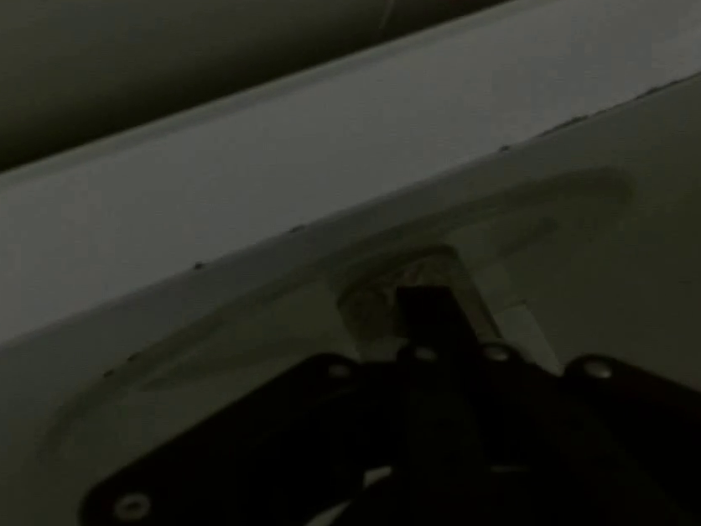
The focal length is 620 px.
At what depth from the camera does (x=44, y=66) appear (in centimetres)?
13.7

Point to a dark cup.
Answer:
(376, 309)

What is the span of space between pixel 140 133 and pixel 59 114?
3.1cm

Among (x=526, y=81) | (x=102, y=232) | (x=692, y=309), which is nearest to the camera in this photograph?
(x=102, y=232)

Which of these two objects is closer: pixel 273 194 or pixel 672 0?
pixel 273 194

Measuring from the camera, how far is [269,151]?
0.141m

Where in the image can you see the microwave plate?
[277, 325]

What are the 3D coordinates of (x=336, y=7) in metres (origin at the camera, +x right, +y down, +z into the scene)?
(-0.004, -0.068, 0.162)

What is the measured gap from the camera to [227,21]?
150mm

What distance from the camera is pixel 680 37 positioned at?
16.6cm

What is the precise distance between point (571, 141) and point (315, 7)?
0.076 metres

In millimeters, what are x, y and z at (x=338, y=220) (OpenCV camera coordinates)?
(-3, -10, 143)

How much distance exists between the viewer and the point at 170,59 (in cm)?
15.2

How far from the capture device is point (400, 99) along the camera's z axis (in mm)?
150

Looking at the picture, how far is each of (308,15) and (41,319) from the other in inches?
3.94

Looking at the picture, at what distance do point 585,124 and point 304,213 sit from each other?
77mm

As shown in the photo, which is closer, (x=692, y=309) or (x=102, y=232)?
(x=102, y=232)

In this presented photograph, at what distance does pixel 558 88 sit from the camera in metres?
0.157

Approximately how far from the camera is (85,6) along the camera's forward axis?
128 mm
